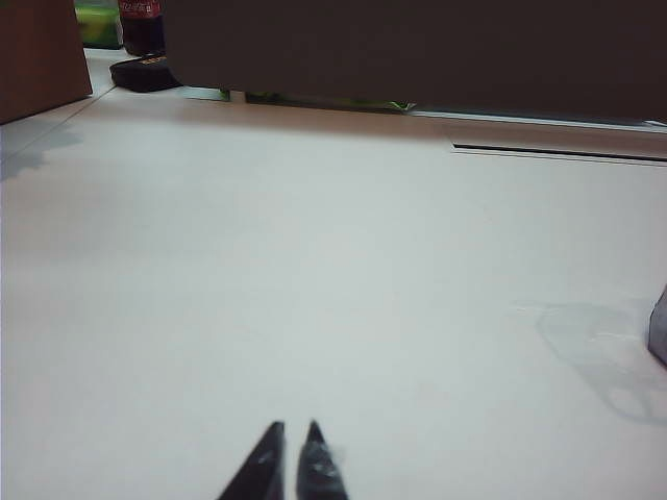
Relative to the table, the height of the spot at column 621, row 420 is 0.00 m.
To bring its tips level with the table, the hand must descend 0.14 m.
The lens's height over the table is 0.23 m.
